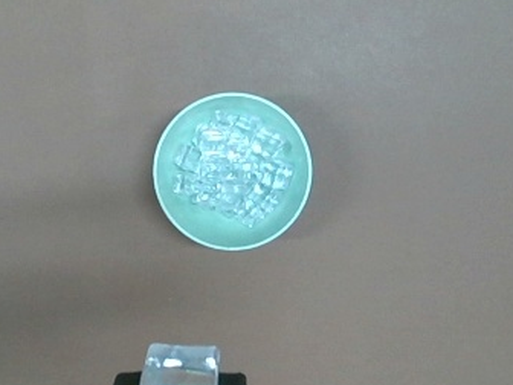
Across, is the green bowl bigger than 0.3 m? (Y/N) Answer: N
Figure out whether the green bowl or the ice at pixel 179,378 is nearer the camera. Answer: the ice
